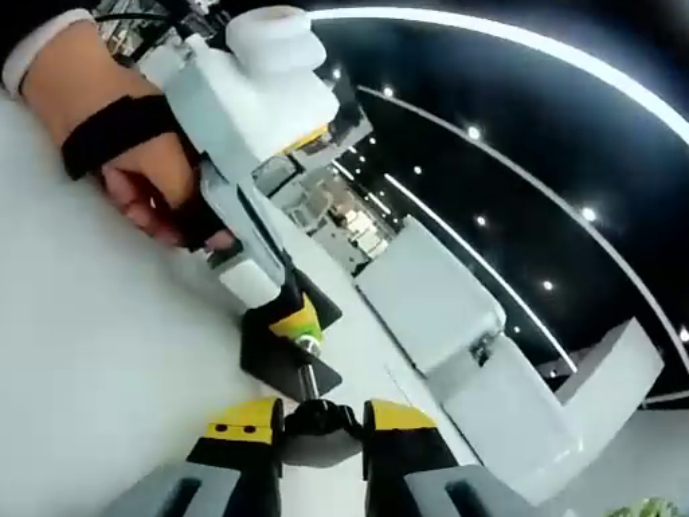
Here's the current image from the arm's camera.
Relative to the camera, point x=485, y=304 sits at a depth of 0.654 metres.
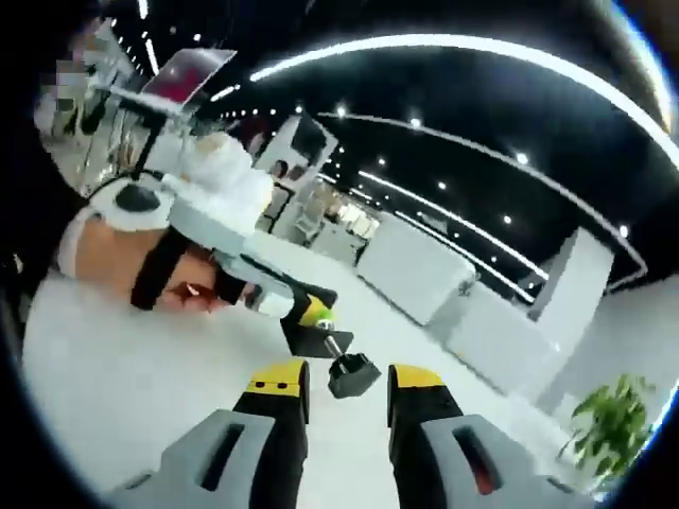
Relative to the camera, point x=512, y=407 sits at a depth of 0.435 metres.
